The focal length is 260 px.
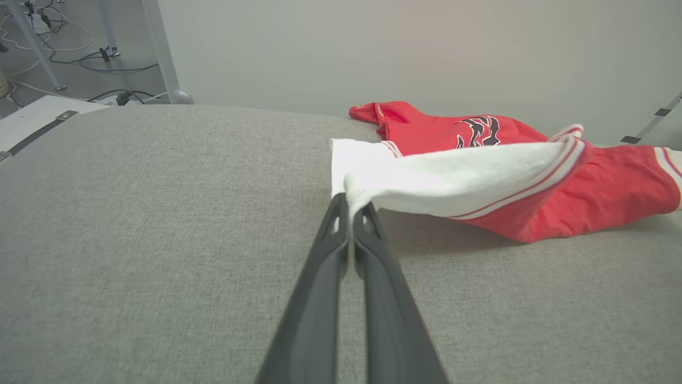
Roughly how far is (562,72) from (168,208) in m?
0.755

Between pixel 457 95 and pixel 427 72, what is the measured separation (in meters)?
0.096

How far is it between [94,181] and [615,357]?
1.391ft

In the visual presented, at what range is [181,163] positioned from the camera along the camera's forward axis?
0.781 ft

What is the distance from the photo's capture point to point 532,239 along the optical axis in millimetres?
226

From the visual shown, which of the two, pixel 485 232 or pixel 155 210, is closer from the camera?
pixel 155 210

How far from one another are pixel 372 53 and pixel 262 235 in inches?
17.62

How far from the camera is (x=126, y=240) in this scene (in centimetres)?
17.8

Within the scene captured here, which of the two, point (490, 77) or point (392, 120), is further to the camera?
point (490, 77)

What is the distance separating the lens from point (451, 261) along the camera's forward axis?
20.1 centimetres

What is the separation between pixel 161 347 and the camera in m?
0.138

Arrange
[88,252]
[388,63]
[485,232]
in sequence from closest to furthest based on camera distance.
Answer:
[88,252]
[485,232]
[388,63]

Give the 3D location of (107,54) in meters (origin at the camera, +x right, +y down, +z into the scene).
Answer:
(-1.046, -0.582, 1.123)

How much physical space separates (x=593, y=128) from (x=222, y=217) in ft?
2.949

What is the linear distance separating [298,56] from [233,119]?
0.265 m

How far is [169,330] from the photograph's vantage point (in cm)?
14.4

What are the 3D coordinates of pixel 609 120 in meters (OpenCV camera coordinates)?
(0.700, -0.163, 0.640)

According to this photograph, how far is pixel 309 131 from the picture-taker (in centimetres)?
31.1

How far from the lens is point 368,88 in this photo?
0.559 m

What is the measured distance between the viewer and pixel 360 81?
21.58 inches

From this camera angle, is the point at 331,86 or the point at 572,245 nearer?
the point at 572,245

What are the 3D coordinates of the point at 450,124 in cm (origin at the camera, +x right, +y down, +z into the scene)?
(14.5, -7.7, 33.8)

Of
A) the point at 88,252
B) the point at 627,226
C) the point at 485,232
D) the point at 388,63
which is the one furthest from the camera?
the point at 388,63
